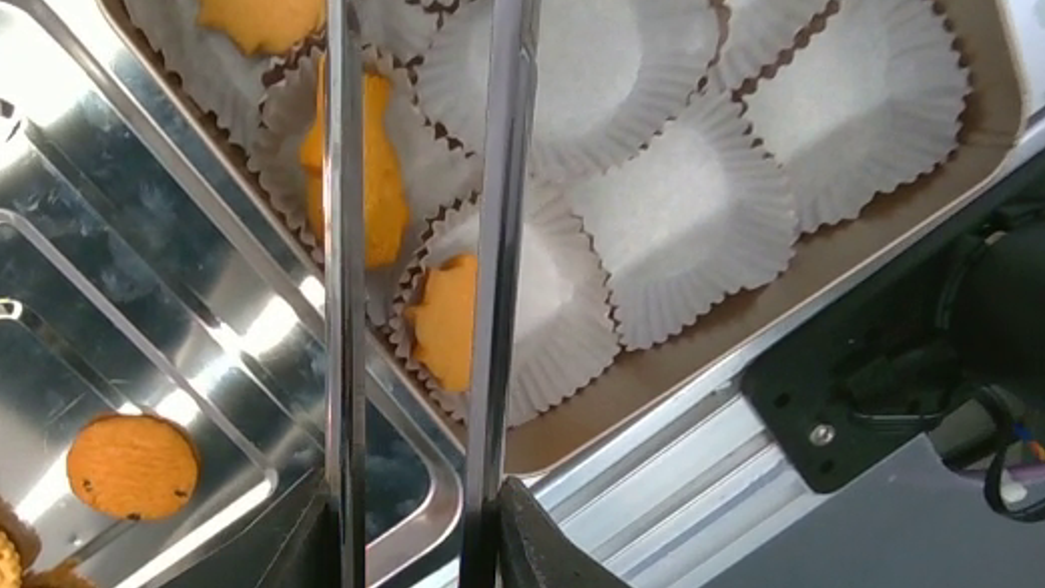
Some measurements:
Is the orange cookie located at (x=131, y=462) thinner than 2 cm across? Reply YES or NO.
NO
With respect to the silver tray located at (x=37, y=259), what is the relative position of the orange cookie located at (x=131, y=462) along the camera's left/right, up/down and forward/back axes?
right: 1.9 cm / down: 6.7 cm / forward: 2.5 cm
